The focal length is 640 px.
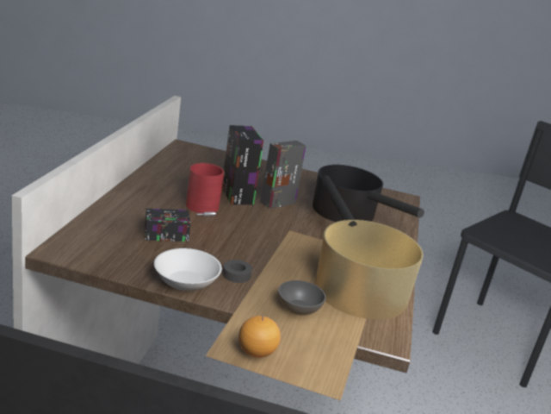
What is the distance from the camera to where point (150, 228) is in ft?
4.502

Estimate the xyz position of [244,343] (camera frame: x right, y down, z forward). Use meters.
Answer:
(-0.050, 0.224, 1.059)

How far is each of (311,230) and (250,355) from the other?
533 mm

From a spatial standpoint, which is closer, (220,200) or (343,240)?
(343,240)

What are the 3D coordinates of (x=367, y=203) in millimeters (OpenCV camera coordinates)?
(228, -7, 1601)

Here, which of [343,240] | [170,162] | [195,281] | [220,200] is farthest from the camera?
[170,162]

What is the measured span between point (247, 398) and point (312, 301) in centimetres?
44.3

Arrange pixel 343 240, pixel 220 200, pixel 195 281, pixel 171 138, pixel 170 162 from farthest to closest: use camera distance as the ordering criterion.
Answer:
pixel 171 138, pixel 170 162, pixel 220 200, pixel 343 240, pixel 195 281

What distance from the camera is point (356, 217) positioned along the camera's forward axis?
5.282 ft

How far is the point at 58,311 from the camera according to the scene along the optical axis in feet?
4.776

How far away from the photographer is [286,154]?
1.582 m

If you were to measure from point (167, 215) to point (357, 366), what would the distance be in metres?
1.212

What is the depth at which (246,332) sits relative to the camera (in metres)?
1.058

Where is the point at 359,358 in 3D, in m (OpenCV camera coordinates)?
(0.152, 0.274, 1.168)

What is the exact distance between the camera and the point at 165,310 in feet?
8.050

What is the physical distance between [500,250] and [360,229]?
1139mm

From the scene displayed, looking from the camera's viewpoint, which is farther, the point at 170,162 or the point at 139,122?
the point at 170,162

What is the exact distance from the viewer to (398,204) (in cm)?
150.4

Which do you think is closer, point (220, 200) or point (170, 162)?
point (220, 200)

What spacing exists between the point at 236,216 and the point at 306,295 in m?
0.364

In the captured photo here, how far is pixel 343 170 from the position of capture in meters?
1.729

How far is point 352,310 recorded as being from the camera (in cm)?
124.1

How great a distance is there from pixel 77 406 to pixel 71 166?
0.615m
